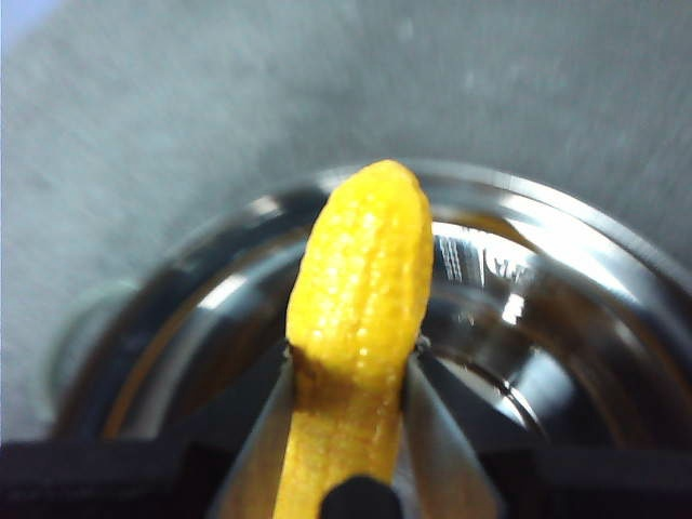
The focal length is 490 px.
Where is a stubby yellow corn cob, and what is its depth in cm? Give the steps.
Location: (358, 291)
Edges: (286, 330), (409, 355)
Span in pixels = sqrt((409 - 286)^2 + (355 - 330)^2) = 126 px
True span: about 3.2 cm
Depth = focal length * true span / span in pixels = 490 * 3.2 / 126 = 12.4 cm
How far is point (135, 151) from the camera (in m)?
0.42
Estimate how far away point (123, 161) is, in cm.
42.1
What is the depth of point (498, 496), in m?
0.07
